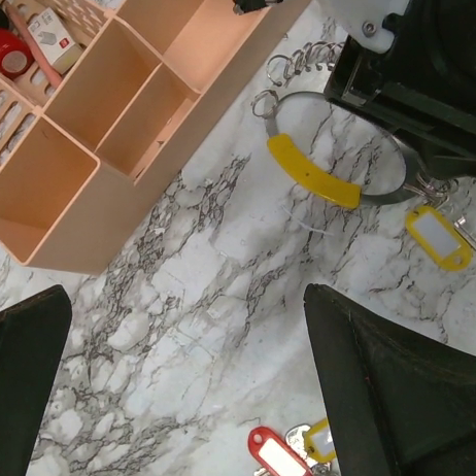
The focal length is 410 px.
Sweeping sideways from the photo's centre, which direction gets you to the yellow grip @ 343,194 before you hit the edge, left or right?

Right

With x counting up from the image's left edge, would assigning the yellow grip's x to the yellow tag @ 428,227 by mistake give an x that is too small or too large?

Too small

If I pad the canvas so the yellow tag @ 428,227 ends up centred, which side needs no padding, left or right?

Left

